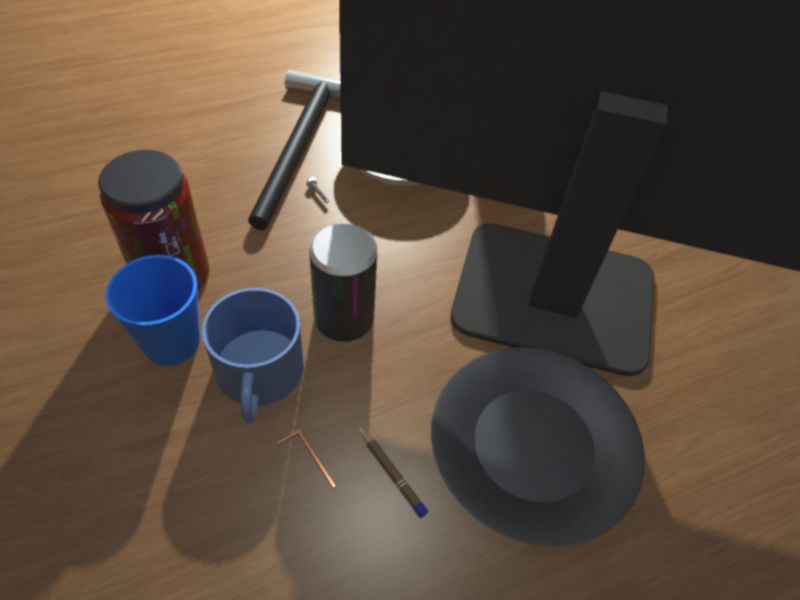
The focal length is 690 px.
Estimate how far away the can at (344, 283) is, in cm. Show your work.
Physical span ≈ 6.3 cm
Edge pixels: (311, 283), (375, 283)
Span in pixels = 375 - 311 = 64 px
Distance from the camera = focal length · physical span / span in pixels = 690 · 6.3 / 64 = 67.9 cm
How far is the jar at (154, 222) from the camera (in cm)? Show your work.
Physical span ≈ 7.9 cm
Edge pixels: (114, 233), (195, 212)
Span in pixels = √((195 - 114)² + (233 - 212)²) = 84 px
Distance from the camera = focal length · physical span / span in pixels = 690 · 7.9 / 84 = 64.9 cm
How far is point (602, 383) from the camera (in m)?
0.711
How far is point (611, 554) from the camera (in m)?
0.622
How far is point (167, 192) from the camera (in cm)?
64.7
